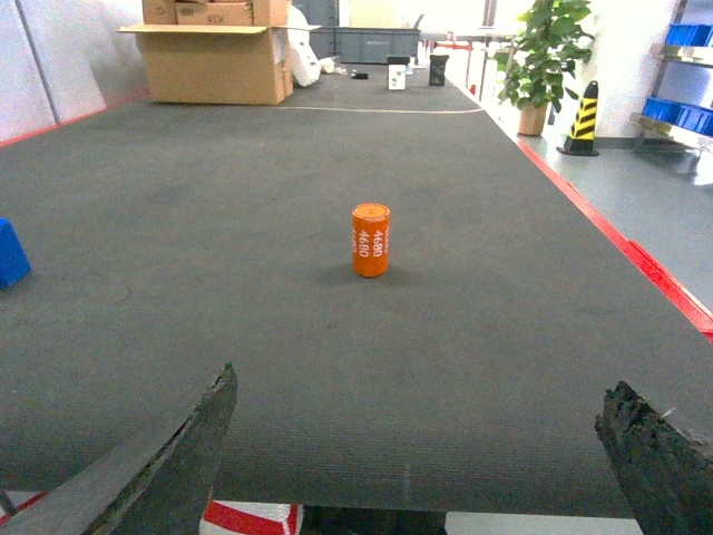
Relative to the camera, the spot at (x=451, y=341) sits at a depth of 17.7 in.
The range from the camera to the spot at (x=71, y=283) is 21.2 in.
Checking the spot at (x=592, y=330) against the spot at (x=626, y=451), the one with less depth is the spot at (x=626, y=451).
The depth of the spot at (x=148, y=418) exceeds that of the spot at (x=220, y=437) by 10.8 in.
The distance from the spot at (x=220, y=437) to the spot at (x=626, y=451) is 3.2 in.
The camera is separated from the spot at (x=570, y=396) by 15.2 in.
